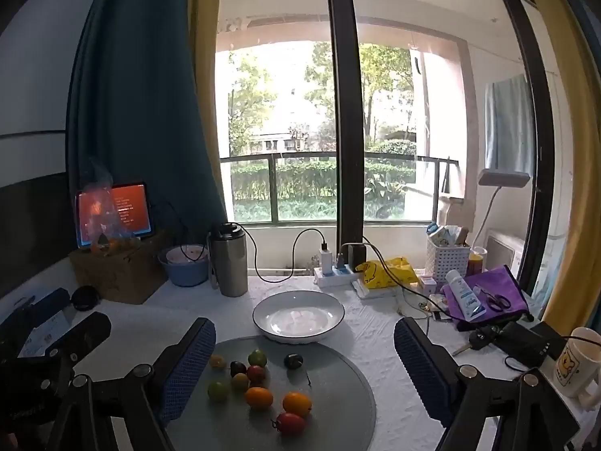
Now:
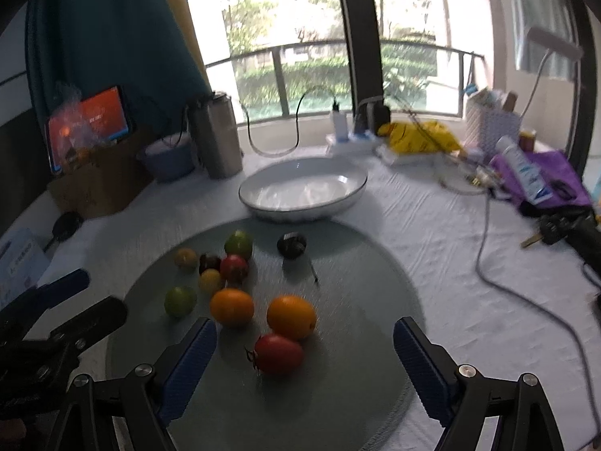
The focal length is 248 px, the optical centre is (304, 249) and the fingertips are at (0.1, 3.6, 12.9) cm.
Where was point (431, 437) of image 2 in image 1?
out of view
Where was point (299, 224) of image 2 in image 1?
[296, 345]
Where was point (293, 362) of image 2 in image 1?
[300, 427]
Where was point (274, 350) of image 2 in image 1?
[290, 420]
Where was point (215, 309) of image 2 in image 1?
[249, 398]
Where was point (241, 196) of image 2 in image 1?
[254, 320]
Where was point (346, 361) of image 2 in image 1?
[329, 429]
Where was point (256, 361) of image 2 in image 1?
[278, 426]
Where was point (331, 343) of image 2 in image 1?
[320, 419]
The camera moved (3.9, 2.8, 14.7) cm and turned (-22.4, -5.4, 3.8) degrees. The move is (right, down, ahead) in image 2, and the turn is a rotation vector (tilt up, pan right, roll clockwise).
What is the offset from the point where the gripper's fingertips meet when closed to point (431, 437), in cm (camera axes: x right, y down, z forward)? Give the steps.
Match in image 1: out of view, so can't triangulate
Depth ≈ 11.1 cm
Right of the camera ≈ 8.3 cm
Down from the camera ≈ 12.2 cm
Offset = (right, down, depth) − fingertips = (8.3, 12.2, 11.1) − (0.1, 3.6, 12.9) = (8.2, 8.6, -1.8) cm
Between the fingers? no
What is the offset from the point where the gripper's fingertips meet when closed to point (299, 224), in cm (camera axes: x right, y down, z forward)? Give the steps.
Match in image 1: (296, 345)
Lens distortion: small
With the camera's turn undone = (296, 345) rotated by (22.4, 5.4, -3.8) degrees = (322, 243)
Shift in x = 322 − 299 = 23 px
Pixels from centre = 322 − 304 = 18 px
Depth = (focal length × move right − pixels from centre × move ahead) ÷ shift = (248 × 3.9 − 18 × 14.7) ÷ 23 = (967.2 − 264.6) ÷ 23 = 702.6 ÷ 23 = 30.5 cm
Right of the camera = (x − centre x) × depth ÷ focal length = (299 − 304) × 30.5 ÷ 248 = -0.6 cm
Down from the camera = (y − centre y) × depth ÷ focal length = (224 − 249) × 30.5 ÷ 248 = -3.1 cm
Offset = (right, down, depth) − fingertips = (-0.6, -3.1, 30.5) − (0.1, 3.6, 12.9) = (-0.7, -6.7, 17.6) cm
Between the fingers? no
